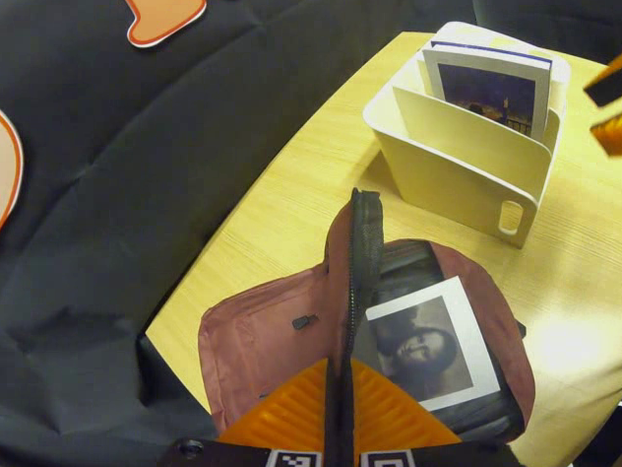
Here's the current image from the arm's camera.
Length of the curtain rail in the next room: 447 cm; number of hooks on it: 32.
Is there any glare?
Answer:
Yes, a bright reflection shows on the tabletop at the right.
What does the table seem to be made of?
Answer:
Light-coloured wood
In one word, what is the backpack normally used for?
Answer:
Carrying
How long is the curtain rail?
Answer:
447 cm
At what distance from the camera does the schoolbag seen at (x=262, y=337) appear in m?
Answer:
0.364 m
